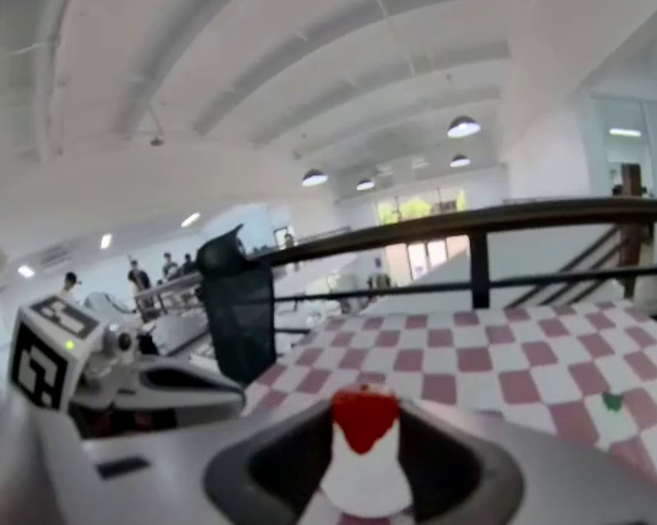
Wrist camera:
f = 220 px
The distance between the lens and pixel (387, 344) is 20.1 in.
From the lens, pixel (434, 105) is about 153.9 in away.
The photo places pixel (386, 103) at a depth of 157.7 in.
